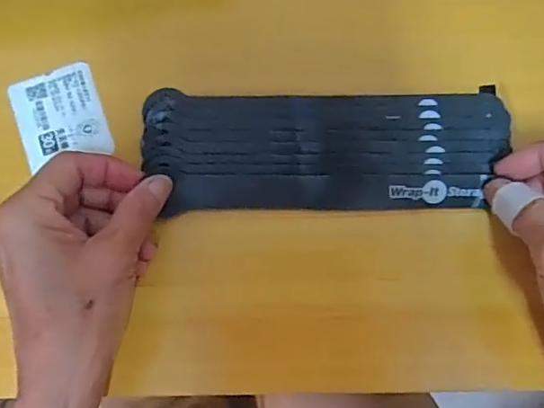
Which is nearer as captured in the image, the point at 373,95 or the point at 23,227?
the point at 23,227

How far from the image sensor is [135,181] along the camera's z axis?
0.887 ft

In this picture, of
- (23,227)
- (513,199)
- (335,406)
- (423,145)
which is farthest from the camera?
(335,406)

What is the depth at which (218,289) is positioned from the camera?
0.296 m

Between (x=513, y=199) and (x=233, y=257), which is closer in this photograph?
(x=513, y=199)

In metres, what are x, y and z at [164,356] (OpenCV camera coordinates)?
(-0.060, 0.086, 0.287)

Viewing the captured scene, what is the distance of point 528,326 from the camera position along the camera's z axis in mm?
268

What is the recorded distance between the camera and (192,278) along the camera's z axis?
0.954ft

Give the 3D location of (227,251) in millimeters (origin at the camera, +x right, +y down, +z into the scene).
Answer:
(-25, 27, 295)

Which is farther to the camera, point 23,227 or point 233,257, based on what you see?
point 233,257

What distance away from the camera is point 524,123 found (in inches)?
11.37

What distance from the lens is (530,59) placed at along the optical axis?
0.956ft

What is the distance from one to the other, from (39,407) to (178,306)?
0.307ft

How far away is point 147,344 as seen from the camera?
284 mm

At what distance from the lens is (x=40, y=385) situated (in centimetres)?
21.1

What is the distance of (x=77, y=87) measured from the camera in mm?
298

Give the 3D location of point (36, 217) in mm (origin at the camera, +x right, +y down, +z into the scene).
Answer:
(-104, 6, 225)

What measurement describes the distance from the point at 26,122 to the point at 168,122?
3.29 inches

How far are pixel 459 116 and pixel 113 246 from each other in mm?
195

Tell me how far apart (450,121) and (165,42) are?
0.586 ft

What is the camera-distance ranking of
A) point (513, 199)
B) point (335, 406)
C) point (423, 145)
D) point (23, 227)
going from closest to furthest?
point (23, 227) → point (513, 199) → point (423, 145) → point (335, 406)

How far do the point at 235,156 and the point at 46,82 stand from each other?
12.0cm

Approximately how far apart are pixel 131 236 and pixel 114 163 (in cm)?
4.6
